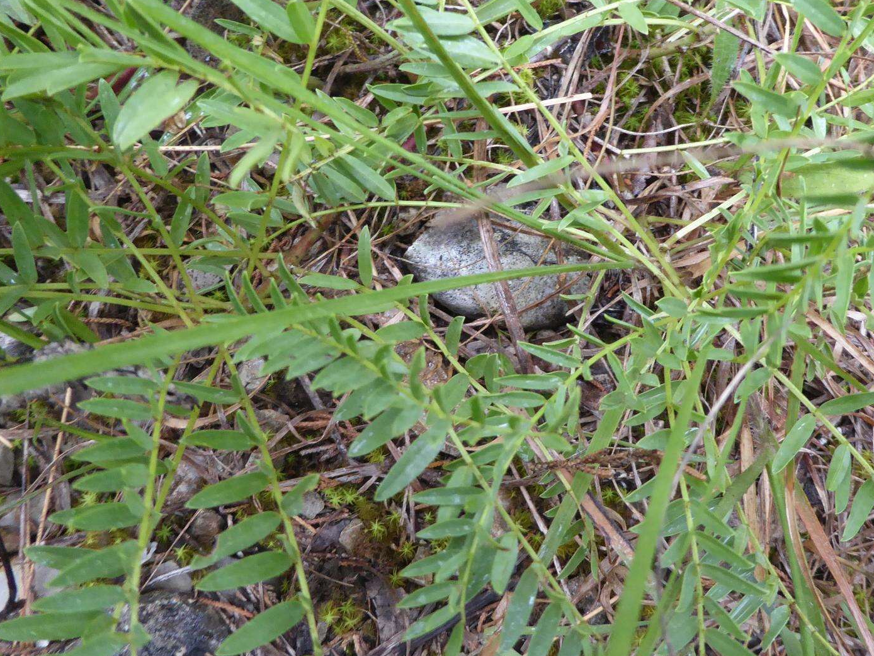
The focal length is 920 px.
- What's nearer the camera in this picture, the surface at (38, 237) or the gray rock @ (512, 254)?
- the surface at (38, 237)
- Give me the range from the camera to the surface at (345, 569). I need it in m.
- approximately 0.304 m
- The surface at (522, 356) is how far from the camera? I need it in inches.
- approximately 12.6 in
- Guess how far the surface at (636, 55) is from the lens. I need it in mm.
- approximately 343 mm
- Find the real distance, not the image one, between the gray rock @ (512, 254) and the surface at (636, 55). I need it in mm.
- approximately 89 mm
